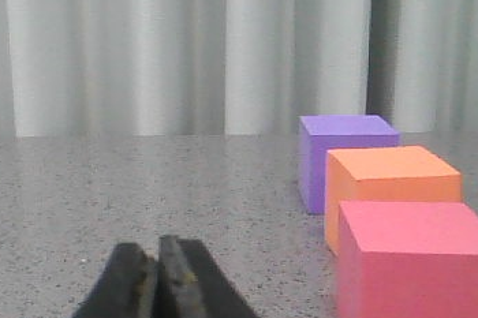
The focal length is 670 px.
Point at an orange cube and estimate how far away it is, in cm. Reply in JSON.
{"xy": [404, 171], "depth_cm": 37.3}
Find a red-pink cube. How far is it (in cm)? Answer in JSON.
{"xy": [422, 269], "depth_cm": 27.5}
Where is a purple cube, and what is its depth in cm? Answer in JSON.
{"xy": [332, 130], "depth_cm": 47.7}
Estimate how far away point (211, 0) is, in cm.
69.7
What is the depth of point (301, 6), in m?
0.689
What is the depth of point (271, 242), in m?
0.433
